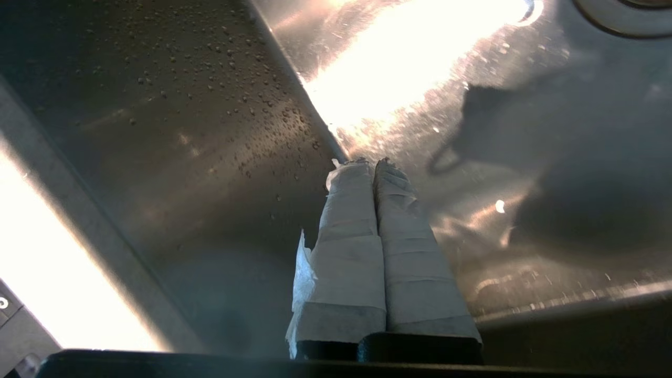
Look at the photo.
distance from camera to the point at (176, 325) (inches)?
6.6 in
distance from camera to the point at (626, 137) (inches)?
9.9 in
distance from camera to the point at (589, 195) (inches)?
10.6 in
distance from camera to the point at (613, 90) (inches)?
9.6 in
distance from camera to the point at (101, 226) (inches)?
6.3 in
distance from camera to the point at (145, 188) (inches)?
7.1 in
